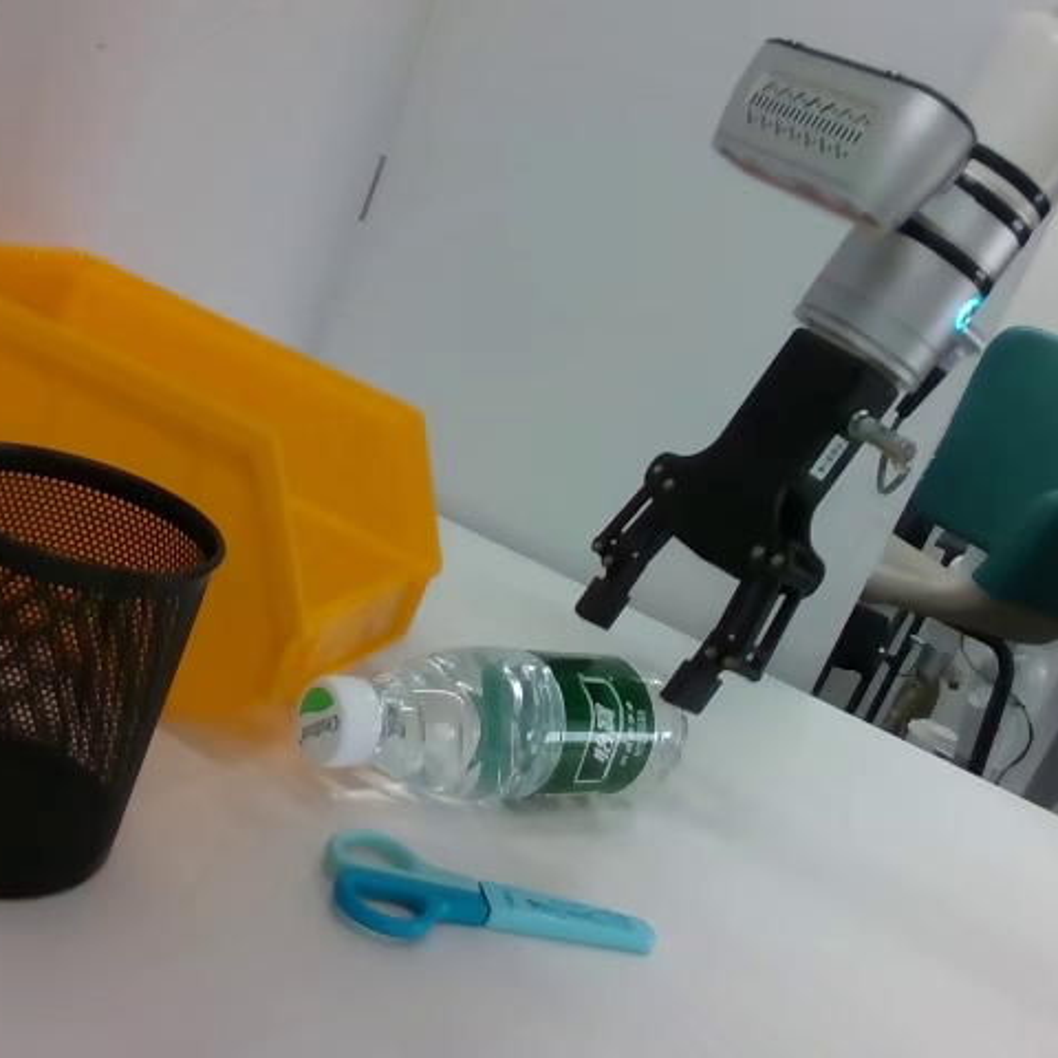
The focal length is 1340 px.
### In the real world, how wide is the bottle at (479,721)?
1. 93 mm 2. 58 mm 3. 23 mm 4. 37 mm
2. 58 mm

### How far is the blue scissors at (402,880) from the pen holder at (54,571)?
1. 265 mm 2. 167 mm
2. 167 mm

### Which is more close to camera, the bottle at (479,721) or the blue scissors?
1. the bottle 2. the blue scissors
2. the blue scissors

